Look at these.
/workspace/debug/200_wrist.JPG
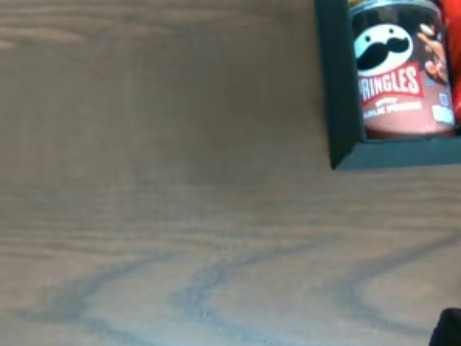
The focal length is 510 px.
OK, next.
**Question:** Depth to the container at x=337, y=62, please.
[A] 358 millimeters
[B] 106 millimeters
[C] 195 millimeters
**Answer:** A

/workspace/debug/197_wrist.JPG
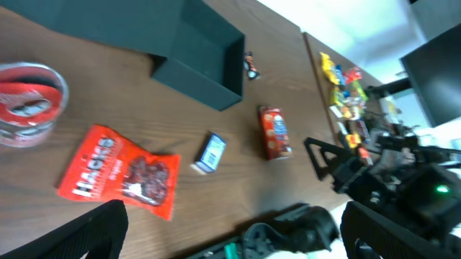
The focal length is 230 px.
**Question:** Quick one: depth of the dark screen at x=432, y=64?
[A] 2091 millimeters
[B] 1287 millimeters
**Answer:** B

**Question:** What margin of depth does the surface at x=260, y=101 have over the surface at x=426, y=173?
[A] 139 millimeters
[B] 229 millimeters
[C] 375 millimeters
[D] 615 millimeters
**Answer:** C

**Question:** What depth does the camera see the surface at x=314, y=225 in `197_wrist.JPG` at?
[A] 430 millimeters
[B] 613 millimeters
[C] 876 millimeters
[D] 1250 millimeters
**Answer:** A

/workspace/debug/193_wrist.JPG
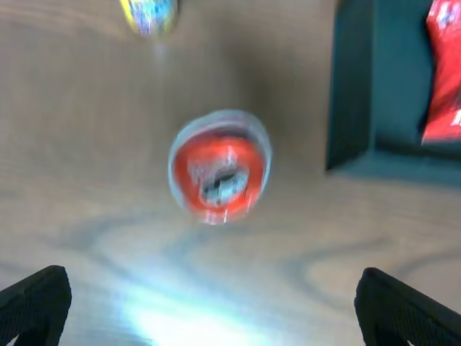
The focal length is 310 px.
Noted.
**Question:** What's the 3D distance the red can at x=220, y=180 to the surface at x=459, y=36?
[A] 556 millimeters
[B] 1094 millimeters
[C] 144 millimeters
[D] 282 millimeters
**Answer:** D

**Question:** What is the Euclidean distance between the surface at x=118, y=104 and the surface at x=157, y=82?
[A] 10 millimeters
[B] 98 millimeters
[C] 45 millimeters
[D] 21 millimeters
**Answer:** C

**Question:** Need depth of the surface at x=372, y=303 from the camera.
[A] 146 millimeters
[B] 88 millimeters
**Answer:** B

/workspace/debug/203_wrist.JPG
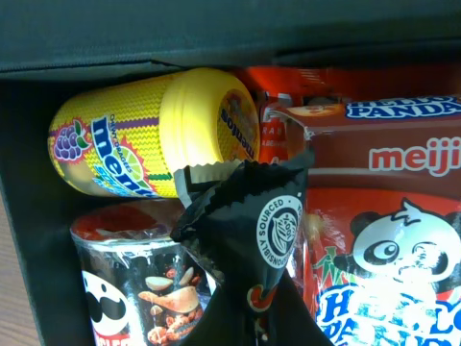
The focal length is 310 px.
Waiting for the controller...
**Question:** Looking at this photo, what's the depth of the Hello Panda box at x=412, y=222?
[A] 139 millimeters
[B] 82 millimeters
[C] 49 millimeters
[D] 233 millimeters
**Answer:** B

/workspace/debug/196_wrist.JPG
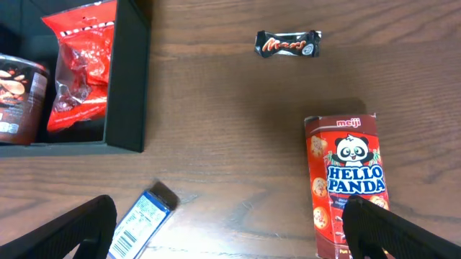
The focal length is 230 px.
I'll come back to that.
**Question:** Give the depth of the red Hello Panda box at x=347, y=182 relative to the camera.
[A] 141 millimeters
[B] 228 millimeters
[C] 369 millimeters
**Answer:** B

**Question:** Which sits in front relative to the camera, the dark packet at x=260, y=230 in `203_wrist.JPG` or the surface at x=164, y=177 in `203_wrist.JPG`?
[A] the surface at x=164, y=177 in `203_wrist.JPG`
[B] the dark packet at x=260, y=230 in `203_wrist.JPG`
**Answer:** B

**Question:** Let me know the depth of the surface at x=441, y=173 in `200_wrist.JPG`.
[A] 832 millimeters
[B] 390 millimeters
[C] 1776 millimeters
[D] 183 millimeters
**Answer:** B

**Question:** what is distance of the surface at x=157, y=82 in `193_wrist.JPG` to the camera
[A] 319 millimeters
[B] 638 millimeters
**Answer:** A

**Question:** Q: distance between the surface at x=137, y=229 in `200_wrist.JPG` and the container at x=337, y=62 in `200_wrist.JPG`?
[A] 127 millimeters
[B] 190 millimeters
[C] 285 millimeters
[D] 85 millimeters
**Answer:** B

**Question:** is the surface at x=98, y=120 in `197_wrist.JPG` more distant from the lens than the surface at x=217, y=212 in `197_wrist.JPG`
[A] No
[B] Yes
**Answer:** A

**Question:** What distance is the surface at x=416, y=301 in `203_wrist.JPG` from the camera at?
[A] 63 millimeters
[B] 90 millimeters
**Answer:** B

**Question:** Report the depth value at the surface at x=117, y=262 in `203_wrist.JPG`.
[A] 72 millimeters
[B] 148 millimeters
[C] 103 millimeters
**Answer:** B

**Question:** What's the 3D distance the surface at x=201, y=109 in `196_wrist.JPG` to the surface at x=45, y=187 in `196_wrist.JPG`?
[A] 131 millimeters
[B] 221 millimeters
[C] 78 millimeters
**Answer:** B

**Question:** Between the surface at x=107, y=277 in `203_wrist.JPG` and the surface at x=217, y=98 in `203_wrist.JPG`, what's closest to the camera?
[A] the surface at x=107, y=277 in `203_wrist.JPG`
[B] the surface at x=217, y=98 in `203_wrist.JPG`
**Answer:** B

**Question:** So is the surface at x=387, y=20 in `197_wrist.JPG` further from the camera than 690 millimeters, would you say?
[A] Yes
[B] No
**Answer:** A

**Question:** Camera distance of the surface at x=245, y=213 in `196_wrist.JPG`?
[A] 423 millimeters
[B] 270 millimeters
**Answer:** B

